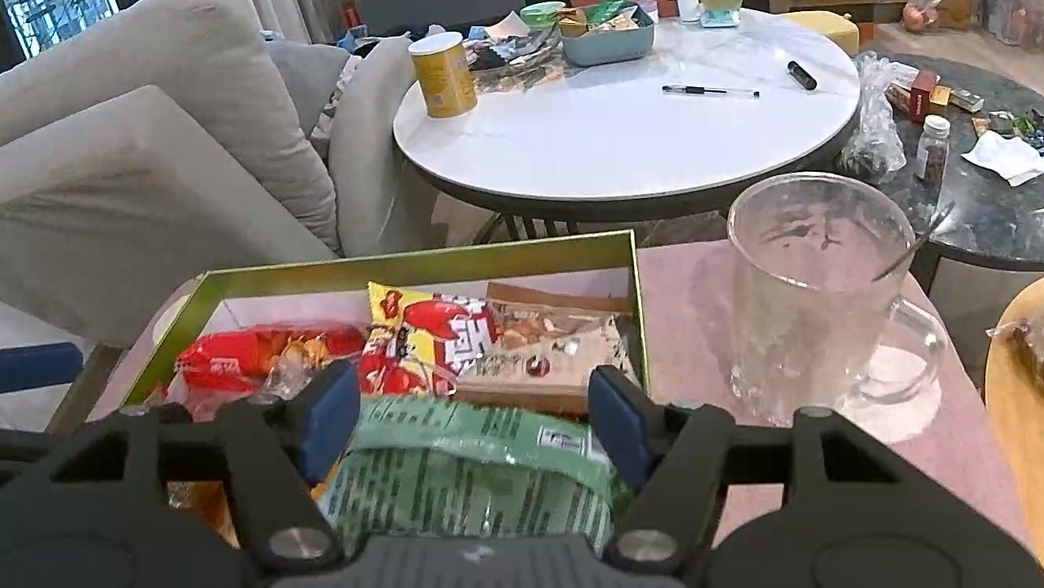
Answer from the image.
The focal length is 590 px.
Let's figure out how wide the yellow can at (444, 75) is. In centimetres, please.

It's about 8.1 cm across.

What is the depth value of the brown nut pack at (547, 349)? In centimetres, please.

24.2 cm or so.

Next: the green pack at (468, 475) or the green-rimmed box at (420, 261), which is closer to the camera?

That's the green pack.

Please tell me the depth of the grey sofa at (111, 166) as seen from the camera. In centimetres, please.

Its depth is about 43.3 cm.

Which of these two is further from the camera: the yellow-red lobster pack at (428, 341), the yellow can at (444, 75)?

The yellow can is deeper.

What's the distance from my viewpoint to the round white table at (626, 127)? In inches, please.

Roughly 29.1 in.

